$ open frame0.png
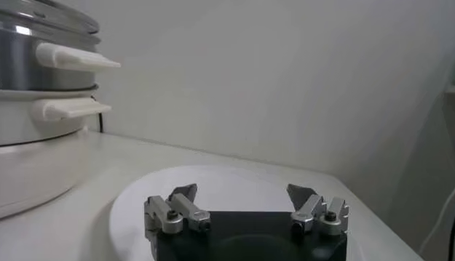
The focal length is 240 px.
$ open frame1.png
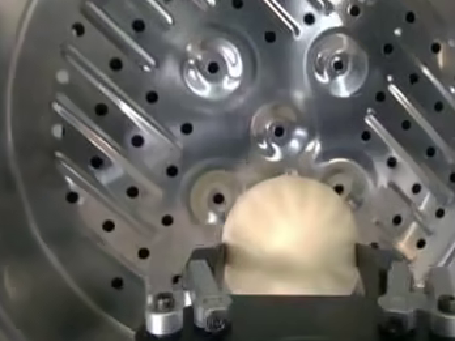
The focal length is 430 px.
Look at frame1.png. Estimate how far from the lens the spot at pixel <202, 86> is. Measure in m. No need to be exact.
0.24
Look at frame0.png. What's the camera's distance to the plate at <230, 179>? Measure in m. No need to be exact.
0.44
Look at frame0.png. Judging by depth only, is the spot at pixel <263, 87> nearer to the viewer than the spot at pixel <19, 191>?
no
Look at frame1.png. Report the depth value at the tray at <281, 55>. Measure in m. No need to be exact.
0.24
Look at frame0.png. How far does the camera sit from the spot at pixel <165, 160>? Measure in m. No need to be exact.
0.52
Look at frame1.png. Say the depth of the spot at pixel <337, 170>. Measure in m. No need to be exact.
0.25
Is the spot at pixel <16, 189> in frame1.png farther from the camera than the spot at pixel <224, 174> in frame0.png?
no
